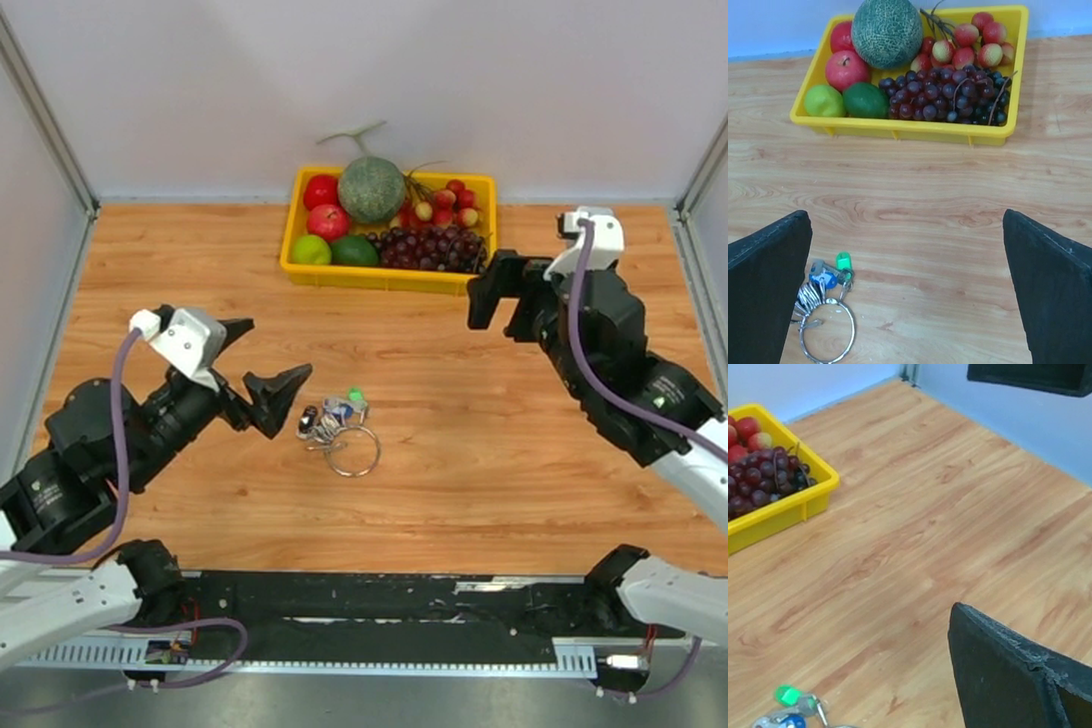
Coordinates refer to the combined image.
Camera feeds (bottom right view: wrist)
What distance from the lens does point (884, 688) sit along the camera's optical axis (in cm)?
51.7

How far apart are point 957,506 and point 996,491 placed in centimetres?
7.7

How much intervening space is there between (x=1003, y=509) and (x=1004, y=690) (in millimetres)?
660

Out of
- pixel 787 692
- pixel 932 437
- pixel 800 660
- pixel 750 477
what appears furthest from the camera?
pixel 932 437

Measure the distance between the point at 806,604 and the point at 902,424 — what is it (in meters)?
0.440

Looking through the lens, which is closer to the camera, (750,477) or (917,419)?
(750,477)

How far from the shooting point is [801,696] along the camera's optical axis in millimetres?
486

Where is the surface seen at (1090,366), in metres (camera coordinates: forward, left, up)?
(0.267, -0.091, 0.093)

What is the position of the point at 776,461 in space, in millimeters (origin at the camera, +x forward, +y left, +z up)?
(615, 180, 115)

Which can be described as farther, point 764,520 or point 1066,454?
point 1066,454

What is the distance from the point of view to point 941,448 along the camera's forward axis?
840mm

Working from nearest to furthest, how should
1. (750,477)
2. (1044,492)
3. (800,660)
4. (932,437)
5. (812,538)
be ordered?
(800,660)
(750,477)
(812,538)
(1044,492)
(932,437)

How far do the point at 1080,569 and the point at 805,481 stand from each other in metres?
0.394

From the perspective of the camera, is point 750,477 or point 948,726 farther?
point 750,477

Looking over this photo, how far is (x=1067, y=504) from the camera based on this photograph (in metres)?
0.781

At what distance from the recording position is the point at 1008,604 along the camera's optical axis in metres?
0.626

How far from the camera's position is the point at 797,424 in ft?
2.741

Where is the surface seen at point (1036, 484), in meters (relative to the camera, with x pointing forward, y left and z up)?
(0.805, -0.195, 0.097)

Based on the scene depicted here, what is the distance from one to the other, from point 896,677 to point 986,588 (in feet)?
0.596

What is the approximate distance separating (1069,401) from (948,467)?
0.233 metres

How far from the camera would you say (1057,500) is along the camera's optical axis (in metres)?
0.786

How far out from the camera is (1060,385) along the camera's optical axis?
0.943 feet

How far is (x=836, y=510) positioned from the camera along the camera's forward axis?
0.698 m
